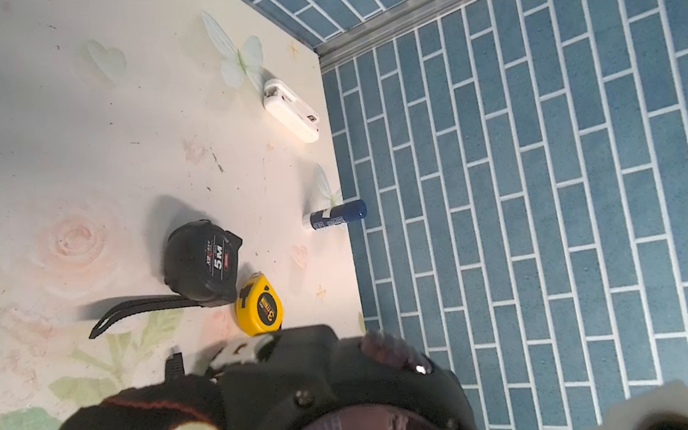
- What's the depth of the point at (141, 169) in this frame? Give it in cm. A rough figure will do.
- 36 cm
- Camera distance of the point at (657, 268)? Give it in cm. A rough figure will do.
- 49 cm
- Of the two, the point at (163, 270) and the point at (442, 85), which is closest to the camera?
- the point at (163, 270)
- How far is the point at (442, 85) located from the point at (147, 258)? Give it in cm. A rough figure will do.
- 50 cm
- Would the point at (147, 258) be farther from the viewpoint than the point at (221, 180)? Yes or no?
- no
